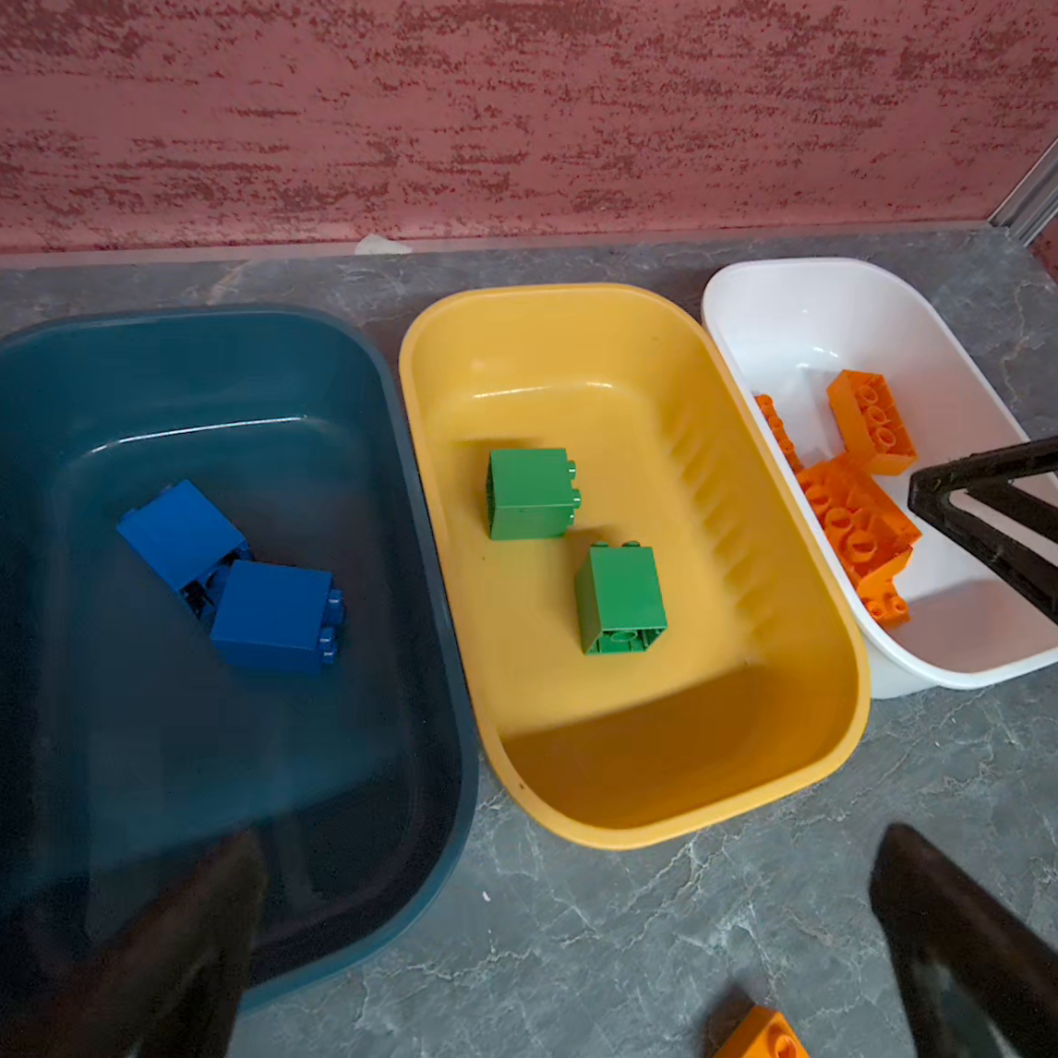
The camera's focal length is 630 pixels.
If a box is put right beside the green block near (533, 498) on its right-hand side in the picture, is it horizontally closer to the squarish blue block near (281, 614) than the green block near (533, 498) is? no
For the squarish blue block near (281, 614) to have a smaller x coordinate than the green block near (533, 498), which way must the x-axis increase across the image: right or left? right
